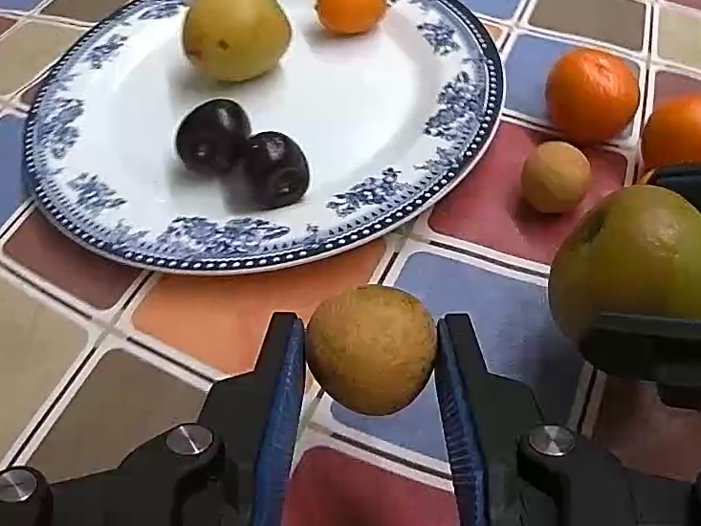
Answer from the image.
Would a ruler show the small brown fruit at column 367, row 337 as wider than 1.5 cm? Reply YES or NO.
YES.
So which is further, the blue-patterned plate or the small brown fruit at column 367, row 337?
The blue-patterned plate.
